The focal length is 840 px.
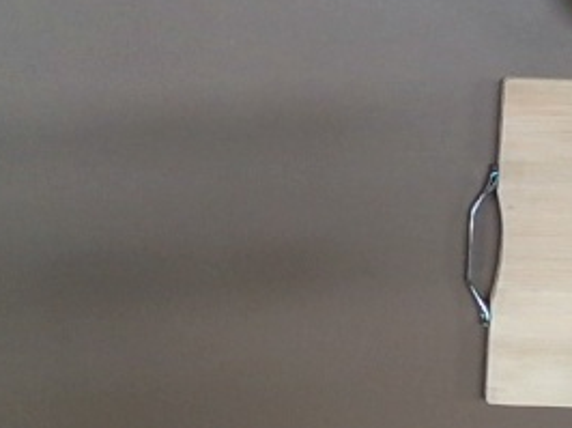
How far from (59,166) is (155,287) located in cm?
10.9

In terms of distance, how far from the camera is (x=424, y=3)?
54.3 cm

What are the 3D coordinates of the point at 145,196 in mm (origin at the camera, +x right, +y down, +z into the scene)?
(-98, -13, 605)

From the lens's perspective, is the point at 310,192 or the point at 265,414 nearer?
the point at 310,192

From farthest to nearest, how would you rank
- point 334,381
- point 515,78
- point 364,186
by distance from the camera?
1. point 334,381
2. point 364,186
3. point 515,78

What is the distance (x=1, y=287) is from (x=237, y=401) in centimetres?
19.2

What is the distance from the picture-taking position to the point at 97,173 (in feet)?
1.99

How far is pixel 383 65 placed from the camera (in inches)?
21.93

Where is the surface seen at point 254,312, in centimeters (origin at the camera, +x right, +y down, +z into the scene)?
(-2.1, 7.1, 61.4)

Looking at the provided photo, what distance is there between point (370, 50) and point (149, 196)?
0.19 meters

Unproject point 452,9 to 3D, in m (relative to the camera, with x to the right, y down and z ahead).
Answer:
(0.111, -0.136, 0.542)

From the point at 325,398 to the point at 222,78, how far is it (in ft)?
0.81

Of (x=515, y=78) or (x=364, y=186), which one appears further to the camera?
(x=364, y=186)

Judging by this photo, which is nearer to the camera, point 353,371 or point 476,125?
point 476,125

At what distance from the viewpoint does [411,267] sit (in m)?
0.59

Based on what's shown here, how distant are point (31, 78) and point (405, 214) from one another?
0.902 feet

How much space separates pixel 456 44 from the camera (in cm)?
54.7

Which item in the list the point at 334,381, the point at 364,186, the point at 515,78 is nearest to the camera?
the point at 515,78

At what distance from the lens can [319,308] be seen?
607 mm

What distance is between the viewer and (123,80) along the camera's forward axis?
1.923 ft

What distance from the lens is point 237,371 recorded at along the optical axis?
0.63 metres

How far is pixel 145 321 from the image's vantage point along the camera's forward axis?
0.63 metres
